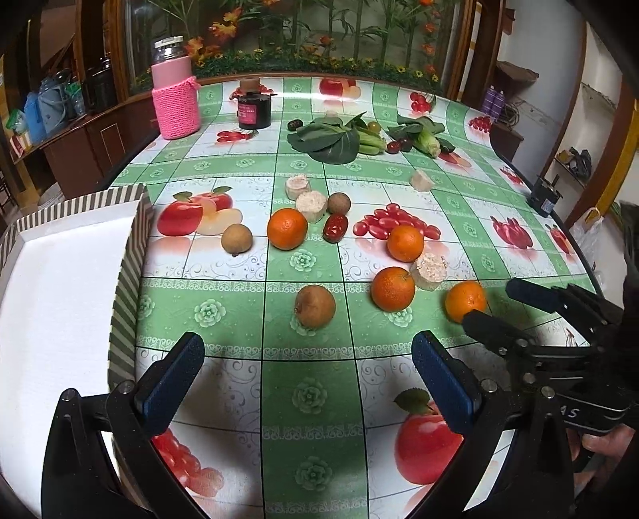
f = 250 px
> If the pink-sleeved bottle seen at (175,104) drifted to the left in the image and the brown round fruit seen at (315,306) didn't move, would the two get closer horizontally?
no
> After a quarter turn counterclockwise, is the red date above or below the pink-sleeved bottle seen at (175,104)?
above
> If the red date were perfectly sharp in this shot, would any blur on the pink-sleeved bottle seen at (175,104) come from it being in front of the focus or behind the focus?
behind the focus
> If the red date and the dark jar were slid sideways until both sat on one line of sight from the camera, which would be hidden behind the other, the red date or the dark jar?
the dark jar
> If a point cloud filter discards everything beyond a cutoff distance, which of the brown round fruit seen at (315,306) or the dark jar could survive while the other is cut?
the brown round fruit
